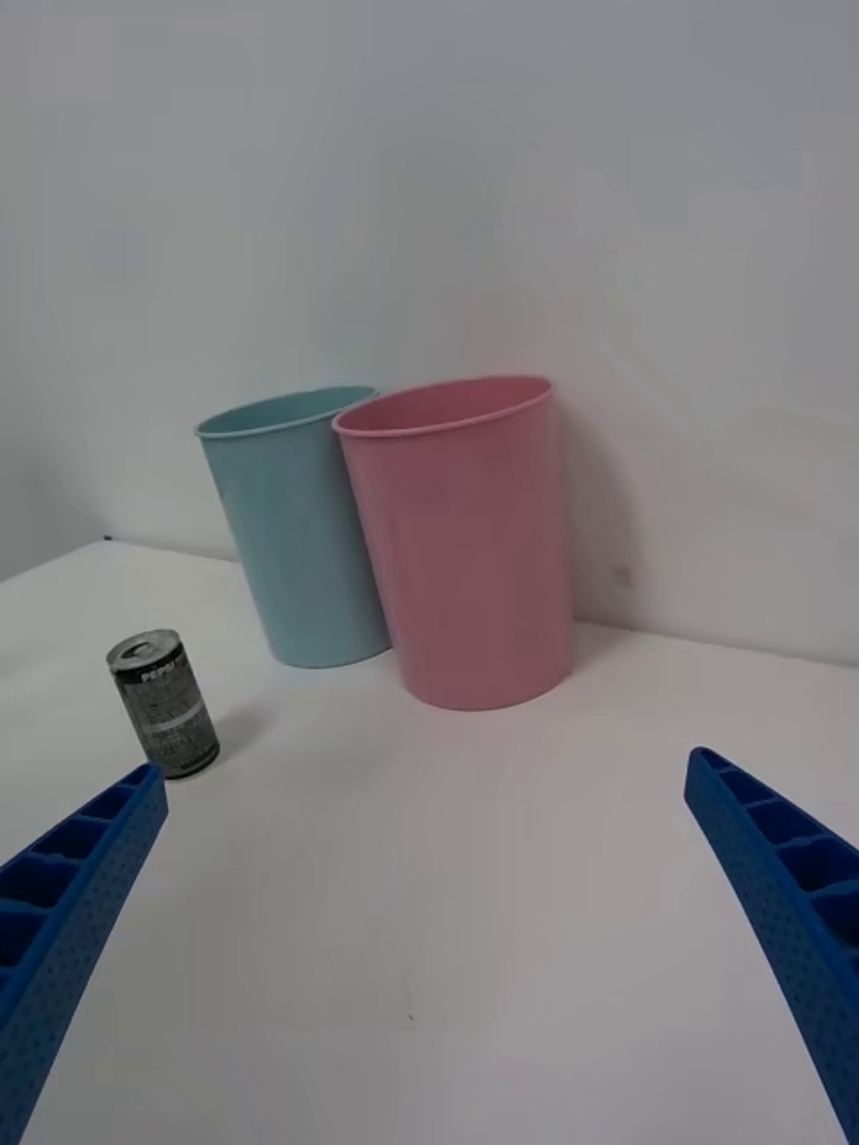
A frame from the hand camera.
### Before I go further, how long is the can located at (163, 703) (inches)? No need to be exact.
4 inches

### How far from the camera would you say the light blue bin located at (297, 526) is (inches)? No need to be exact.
23 inches

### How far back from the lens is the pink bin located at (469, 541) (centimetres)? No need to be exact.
48 centimetres

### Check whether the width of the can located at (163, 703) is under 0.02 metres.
no

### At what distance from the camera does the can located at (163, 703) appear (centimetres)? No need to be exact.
50 centimetres

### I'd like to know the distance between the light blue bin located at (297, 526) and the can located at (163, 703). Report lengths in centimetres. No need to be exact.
17 centimetres

